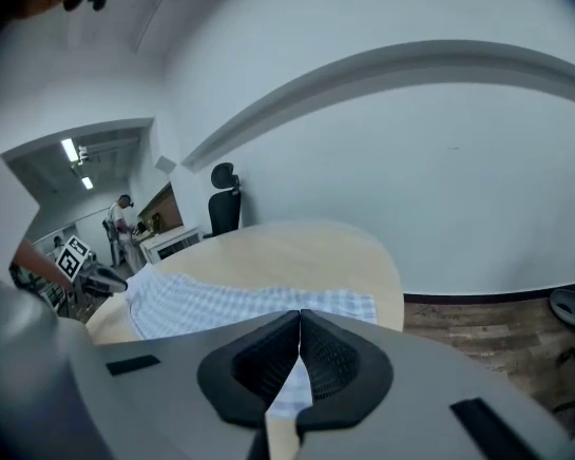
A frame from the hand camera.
Input: How far do you reckon pixel (x=360, y=141) is from pixel (x=391, y=302) (inches)? Leave out the unit.
Output: 33.0
Input: Which is the far one, pixel (x=391, y=302) or pixel (x=397, y=113)?
Output: pixel (x=397, y=113)
Input: State how much farther from the camera pixel (x=360, y=141) is than pixel (x=388, y=302). (in inches) Leave out the unit.
Output: 21.5
Input: Give me the depth of pixel (x=309, y=264). (in inches) Leave out the unit.
Output: 14.8
Input: Which is the closer of the two, pixel (x=284, y=248) or pixel (x=390, y=181)?
Output: pixel (x=284, y=248)
Input: How far does pixel (x=284, y=248) sit from pixel (x=390, y=181) (inches)? Leave out the unit.
Output: 27.0
